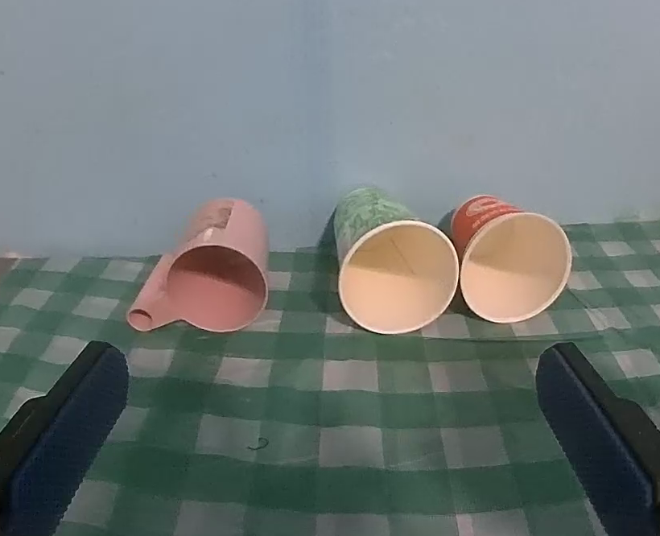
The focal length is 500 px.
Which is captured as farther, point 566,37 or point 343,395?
point 566,37

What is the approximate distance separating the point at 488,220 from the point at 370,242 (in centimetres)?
10.2

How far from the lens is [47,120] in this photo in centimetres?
38.1

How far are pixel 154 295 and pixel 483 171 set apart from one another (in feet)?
1.006

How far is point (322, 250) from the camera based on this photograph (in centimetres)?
45.7

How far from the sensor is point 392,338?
0.346 metres

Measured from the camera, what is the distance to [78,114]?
38.1cm

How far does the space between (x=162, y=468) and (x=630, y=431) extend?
0.776 ft

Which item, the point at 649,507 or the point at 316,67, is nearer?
the point at 649,507

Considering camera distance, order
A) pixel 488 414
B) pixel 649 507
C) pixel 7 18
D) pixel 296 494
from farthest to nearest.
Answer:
pixel 7 18 > pixel 488 414 > pixel 296 494 > pixel 649 507

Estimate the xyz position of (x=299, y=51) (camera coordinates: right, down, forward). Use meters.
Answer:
(-0.025, -0.174, 0.372)

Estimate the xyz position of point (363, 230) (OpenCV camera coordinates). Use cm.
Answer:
(2.2, -2.5, 32.8)

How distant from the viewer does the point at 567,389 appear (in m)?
0.095

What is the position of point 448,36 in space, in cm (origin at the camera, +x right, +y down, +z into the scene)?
(10.1, -19.1, 37.3)

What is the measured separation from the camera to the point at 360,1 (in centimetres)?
35.4

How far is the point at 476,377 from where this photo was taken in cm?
30.6

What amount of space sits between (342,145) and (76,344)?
0.272 m

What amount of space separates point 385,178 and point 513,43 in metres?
0.169

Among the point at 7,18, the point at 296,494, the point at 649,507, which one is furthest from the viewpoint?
the point at 7,18

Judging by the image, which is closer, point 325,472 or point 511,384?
point 325,472

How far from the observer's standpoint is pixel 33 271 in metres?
0.411

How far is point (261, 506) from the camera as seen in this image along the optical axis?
0.227 m

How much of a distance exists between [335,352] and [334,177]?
168 mm
